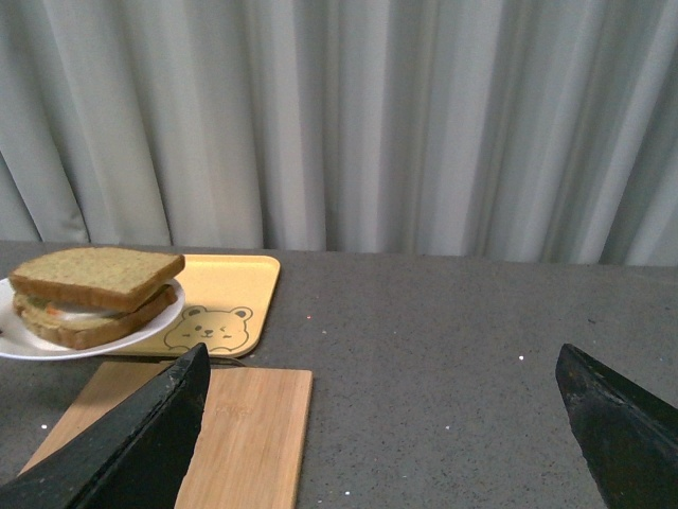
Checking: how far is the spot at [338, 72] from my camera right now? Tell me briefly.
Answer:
62.4 centimetres, roughly.
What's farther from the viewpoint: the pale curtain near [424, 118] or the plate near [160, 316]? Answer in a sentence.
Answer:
The pale curtain is deeper.
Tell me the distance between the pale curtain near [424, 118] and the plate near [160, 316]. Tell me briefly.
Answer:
Just about 47.2 centimetres.
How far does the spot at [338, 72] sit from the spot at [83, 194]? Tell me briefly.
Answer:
Around 47.2 centimetres, point to point.
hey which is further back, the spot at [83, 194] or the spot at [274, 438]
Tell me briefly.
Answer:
The spot at [83, 194], by depth.
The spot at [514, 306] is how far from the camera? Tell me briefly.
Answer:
59.0 centimetres.
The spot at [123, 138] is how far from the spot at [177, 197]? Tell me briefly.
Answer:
About 12.1 centimetres apart.
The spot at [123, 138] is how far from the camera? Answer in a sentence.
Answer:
It's 62.4 centimetres away.
